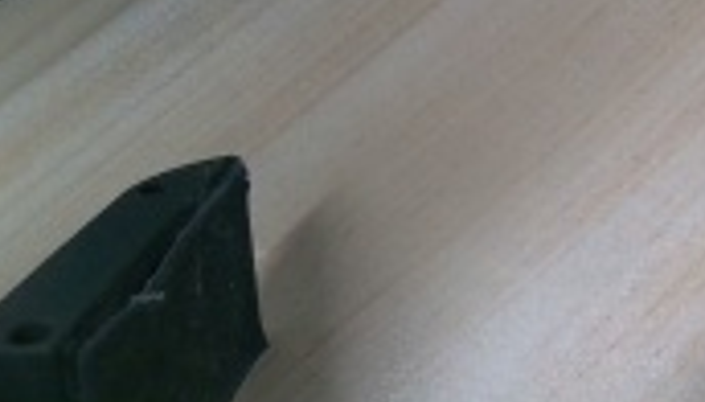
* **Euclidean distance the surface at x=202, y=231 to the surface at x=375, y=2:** 57 mm
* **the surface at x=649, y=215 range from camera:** 107 mm
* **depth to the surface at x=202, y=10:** 130 mm
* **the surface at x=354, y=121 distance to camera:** 119 mm
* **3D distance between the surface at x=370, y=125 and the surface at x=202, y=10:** 31 mm
